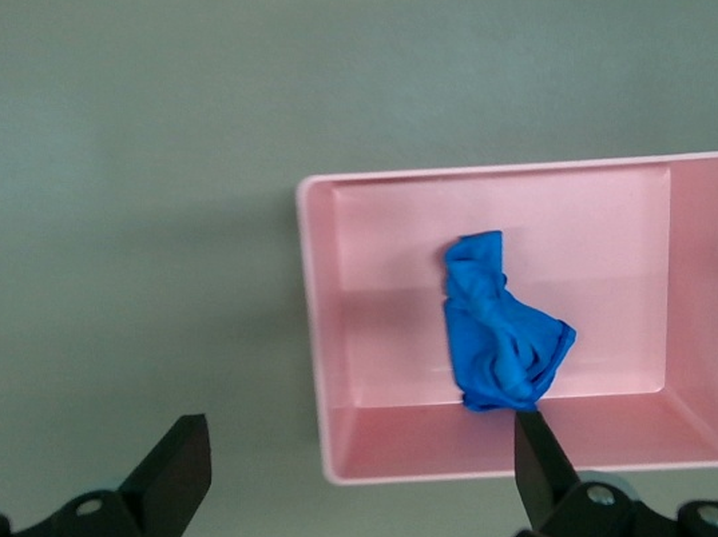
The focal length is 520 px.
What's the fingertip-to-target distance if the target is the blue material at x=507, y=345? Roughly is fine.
Approximately 10 in.

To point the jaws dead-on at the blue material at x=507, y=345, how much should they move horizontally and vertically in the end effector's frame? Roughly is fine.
Right: 4 in, then down: 2 in.

